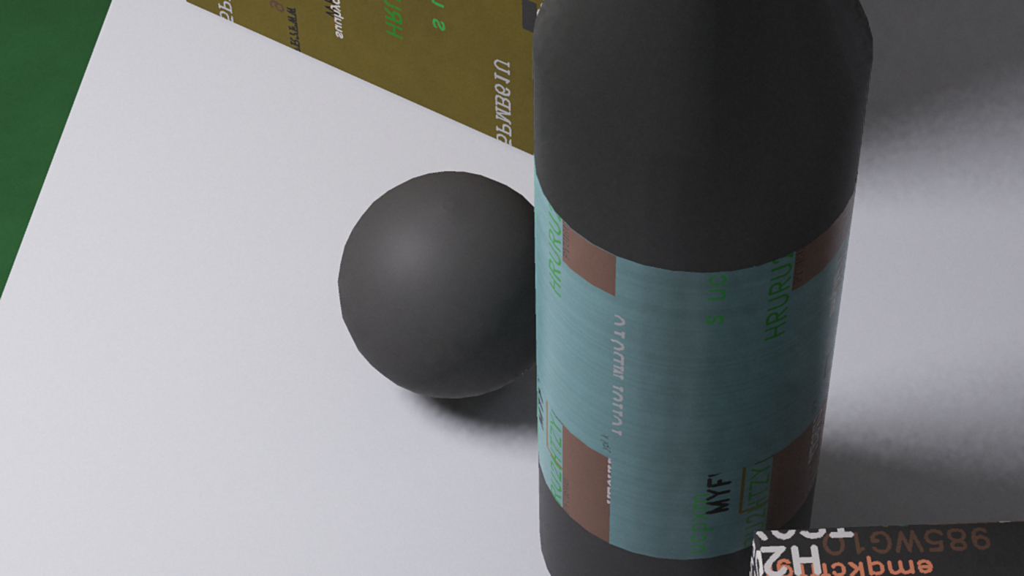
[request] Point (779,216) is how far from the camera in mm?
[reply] 498 mm
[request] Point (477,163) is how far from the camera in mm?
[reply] 745 mm
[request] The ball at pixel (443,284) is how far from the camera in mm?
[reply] 630 mm
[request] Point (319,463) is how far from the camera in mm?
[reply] 662 mm
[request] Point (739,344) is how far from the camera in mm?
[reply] 526 mm
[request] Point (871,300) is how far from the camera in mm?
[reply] 701 mm
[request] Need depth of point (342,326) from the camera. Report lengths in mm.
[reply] 697 mm
